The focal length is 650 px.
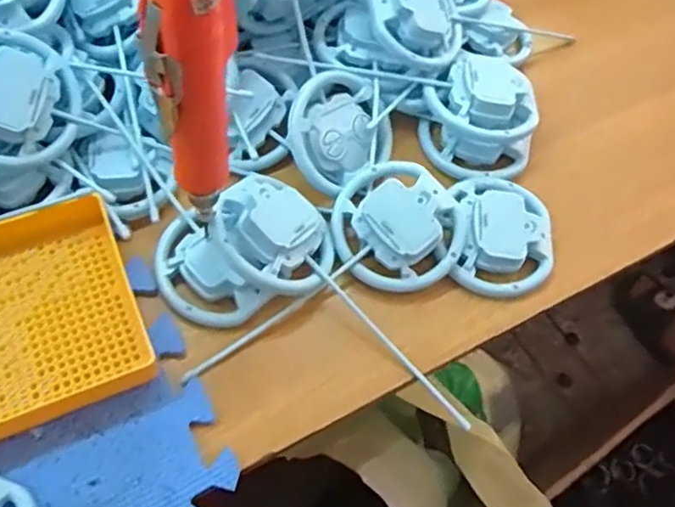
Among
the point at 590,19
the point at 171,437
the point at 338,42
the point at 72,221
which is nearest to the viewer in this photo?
the point at 171,437

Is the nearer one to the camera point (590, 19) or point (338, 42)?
point (338, 42)

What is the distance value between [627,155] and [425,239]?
0.825 ft

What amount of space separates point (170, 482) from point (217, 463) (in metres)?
0.033

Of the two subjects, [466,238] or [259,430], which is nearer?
[259,430]

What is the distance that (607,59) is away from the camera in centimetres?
69.2

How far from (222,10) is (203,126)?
7.5 cm

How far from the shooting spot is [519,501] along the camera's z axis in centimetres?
70.4

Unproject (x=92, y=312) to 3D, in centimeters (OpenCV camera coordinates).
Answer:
(-18.0, 4.3, 46.6)

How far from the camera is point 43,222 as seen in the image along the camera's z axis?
1.571ft

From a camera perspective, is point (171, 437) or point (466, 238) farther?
point (466, 238)

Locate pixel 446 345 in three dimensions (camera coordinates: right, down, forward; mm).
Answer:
(82, 69, 501)

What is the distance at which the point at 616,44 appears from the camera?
70.6 cm

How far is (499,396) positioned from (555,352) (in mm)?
293

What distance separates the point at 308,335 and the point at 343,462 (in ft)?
0.835

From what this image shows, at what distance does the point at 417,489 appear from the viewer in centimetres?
77.7

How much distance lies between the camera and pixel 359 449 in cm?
72.8

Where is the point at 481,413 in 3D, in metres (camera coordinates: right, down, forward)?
(0.221, 0.247, 1.027)

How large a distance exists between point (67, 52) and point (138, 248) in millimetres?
174

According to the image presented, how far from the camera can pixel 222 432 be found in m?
0.449

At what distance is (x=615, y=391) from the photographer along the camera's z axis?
133.9cm

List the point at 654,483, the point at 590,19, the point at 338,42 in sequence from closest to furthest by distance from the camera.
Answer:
the point at 338,42 → the point at 590,19 → the point at 654,483

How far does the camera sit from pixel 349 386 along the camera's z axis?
1.577ft
